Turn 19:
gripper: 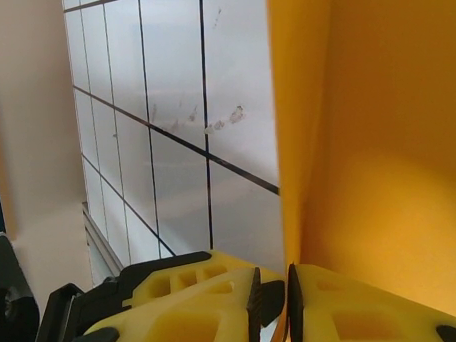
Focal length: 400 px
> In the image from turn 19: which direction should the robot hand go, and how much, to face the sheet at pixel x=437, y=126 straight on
4.6 cm right, then 2.7 cm up
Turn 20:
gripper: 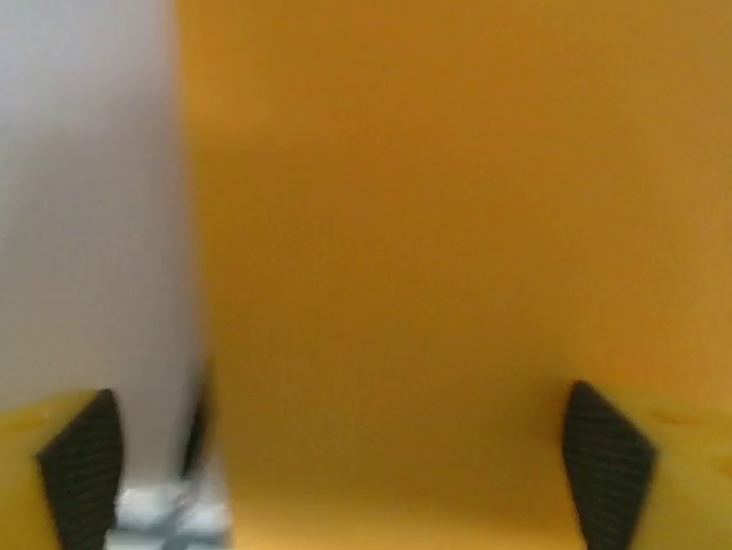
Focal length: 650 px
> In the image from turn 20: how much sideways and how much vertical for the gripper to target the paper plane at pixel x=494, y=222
2.5 cm right, then 1.8 cm up
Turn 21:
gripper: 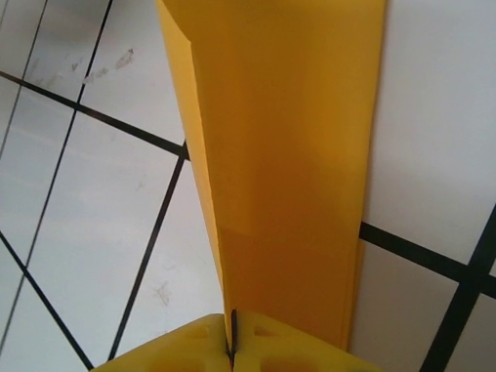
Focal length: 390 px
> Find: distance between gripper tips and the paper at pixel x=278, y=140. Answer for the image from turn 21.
5.5 cm
